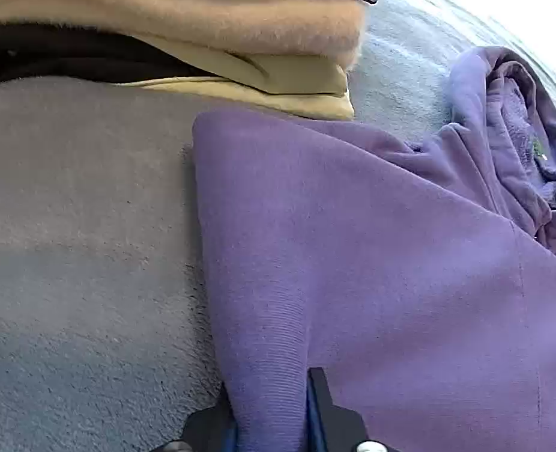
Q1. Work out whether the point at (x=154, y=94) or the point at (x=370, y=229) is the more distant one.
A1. The point at (x=154, y=94)

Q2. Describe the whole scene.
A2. A purple garment lies spread over a soft grey surface, with dark gripper fingers at the bottom edge closing around part of it. Behind it is a stack of folded fabric in tan, pale yellow and dark brown.

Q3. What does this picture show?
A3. It shows a purple piece of clothing on a grey, blanket-like surface, with a gripper at the bottom and folded fabrics at the top.

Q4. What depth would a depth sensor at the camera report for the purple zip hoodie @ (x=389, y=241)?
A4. 145 millimetres

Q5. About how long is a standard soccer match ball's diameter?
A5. About 22 centimetres

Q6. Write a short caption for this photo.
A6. A gripper takes hold of a purple garment beside a pile of folded clothes.

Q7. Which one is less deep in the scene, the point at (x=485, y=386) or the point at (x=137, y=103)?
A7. The point at (x=485, y=386)

